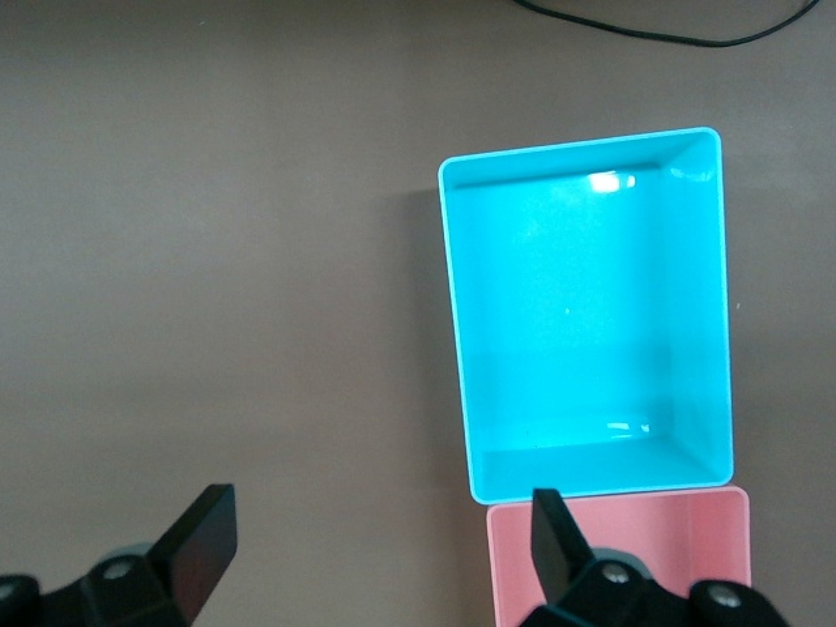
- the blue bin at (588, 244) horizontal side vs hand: Right
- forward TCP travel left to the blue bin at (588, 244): 38.9 cm
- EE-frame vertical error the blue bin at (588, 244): Up 9.1 cm
